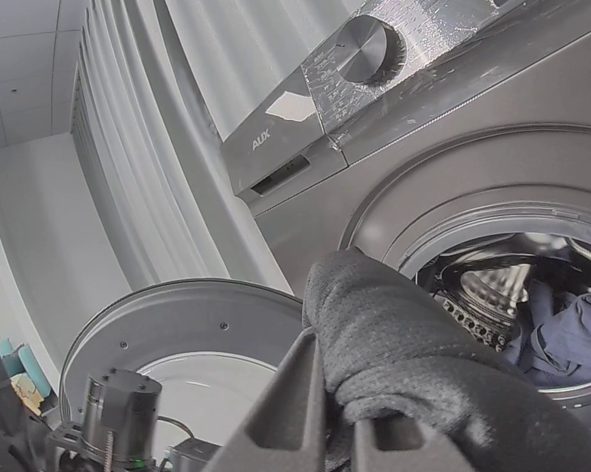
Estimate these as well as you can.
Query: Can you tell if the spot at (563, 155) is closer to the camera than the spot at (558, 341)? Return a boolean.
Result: True
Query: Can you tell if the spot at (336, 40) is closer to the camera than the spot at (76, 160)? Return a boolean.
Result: True
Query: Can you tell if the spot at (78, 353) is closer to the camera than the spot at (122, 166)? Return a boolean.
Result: True
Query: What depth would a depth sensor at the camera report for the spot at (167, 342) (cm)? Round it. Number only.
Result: 37
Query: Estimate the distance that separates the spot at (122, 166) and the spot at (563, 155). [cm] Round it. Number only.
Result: 244
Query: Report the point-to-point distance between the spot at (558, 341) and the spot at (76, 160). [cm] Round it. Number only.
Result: 472
